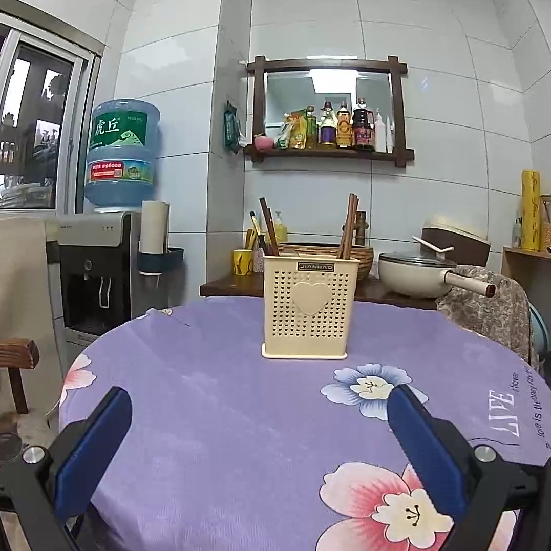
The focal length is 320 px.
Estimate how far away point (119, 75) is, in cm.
106.4
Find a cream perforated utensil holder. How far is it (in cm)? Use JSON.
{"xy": [308, 292], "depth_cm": 44.6}
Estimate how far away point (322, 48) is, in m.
1.17
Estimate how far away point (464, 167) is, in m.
1.13
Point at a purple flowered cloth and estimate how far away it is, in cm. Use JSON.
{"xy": [262, 484], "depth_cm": 21.5}
